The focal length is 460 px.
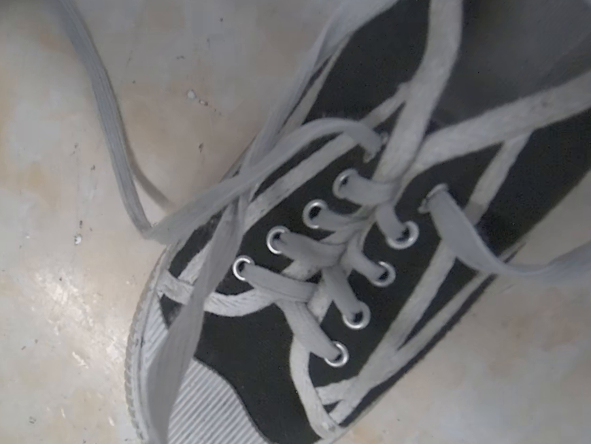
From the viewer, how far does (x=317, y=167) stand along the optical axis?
0.144 m

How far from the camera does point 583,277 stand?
19.7 centimetres

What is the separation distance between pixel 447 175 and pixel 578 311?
0.342 feet

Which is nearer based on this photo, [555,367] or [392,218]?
[392,218]

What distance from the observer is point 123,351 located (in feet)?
0.653

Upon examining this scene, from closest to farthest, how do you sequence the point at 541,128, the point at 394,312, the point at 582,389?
the point at 541,128 < the point at 394,312 < the point at 582,389

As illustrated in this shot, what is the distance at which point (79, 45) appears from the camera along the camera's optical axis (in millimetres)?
199

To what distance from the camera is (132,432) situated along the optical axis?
0.653 ft

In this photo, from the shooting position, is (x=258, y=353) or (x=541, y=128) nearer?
(x=541, y=128)

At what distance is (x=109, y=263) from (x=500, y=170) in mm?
155

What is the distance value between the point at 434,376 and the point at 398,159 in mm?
104

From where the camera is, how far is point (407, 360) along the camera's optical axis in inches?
5.99

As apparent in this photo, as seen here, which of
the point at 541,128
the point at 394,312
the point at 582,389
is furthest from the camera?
the point at 582,389

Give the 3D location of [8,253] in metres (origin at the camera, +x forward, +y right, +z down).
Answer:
(0.200, -0.140, 0.014)

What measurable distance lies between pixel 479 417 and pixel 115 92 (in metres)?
0.200

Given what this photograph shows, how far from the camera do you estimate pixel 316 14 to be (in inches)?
7.83

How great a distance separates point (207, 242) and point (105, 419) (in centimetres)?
10.9

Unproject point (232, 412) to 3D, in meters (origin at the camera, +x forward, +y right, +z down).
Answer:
(0.161, -0.024, 0.066)

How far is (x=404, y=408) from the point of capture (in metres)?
0.197

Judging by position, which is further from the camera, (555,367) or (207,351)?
(555,367)

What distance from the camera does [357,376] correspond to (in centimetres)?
15.3

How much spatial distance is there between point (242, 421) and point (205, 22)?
0.152 meters

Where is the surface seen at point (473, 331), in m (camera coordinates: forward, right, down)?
(0.197, 0.069, 0.043)
